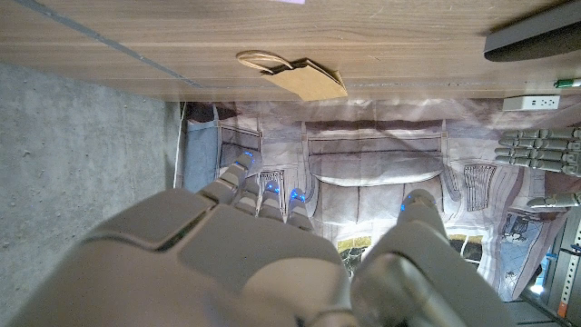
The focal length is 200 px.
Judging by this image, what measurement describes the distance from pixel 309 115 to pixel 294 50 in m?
0.485

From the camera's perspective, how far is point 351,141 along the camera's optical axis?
770 millimetres

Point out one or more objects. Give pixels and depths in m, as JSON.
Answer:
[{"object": "paper bag", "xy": [295, 74], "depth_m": 0.364}, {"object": "eraser", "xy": [536, 41], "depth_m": 0.211}]

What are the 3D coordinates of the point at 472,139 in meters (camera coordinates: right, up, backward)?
(0.741, 0.119, -0.843)

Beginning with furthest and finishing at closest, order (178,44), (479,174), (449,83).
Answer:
(479,174), (449,83), (178,44)

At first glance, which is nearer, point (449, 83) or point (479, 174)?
point (449, 83)

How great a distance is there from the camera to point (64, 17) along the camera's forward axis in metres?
0.203

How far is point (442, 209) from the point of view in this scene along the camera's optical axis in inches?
33.12

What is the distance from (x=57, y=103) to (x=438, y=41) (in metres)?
0.675

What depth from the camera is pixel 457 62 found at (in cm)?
36.0

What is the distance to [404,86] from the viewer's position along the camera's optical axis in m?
0.555

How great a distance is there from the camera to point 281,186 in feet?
2.800

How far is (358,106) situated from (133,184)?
79.7cm

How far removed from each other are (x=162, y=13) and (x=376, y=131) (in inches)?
28.86

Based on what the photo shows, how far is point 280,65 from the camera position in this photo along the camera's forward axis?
35.7 cm

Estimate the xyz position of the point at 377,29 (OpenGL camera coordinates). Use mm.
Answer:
(97, 152, -236)

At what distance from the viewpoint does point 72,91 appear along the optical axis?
43.3 cm

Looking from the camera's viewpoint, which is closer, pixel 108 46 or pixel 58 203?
pixel 108 46
